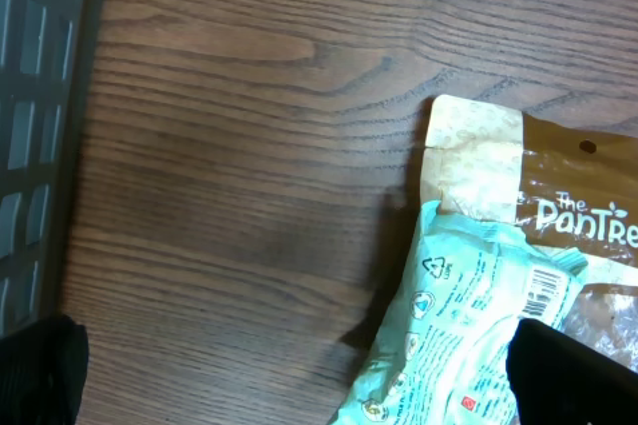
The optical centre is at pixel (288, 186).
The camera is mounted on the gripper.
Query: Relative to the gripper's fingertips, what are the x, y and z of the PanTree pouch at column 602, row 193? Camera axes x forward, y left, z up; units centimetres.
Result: (10.0, -14.4, 3.1)
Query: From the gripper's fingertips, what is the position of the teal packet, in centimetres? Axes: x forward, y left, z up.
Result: (8.5, -8.2, -0.7)
